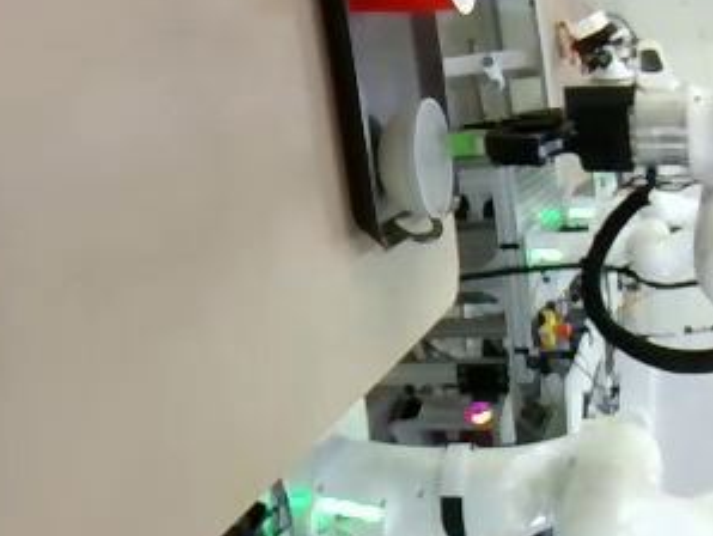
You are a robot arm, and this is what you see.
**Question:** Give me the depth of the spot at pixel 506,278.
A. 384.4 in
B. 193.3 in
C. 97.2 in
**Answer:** C.

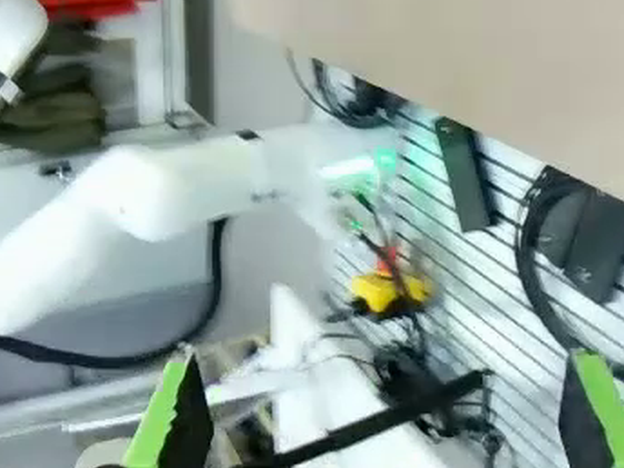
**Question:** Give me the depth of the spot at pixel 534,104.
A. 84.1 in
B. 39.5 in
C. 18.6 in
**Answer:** C.

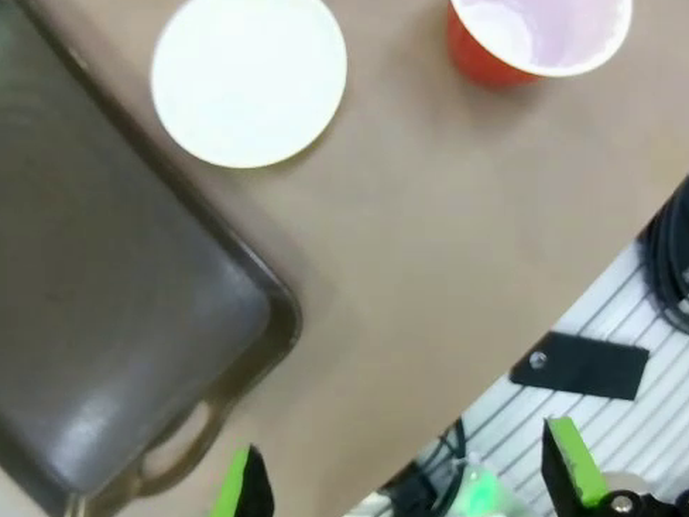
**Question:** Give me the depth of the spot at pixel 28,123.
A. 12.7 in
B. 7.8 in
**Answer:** A.

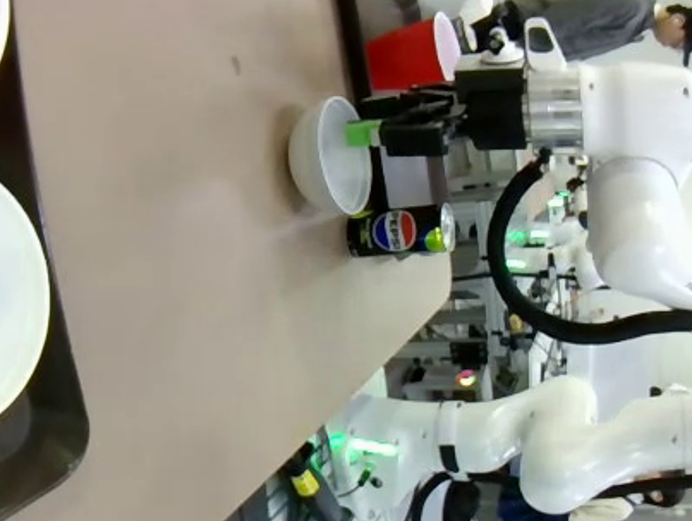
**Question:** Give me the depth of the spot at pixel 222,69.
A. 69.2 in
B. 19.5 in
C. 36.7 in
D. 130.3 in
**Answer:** B.

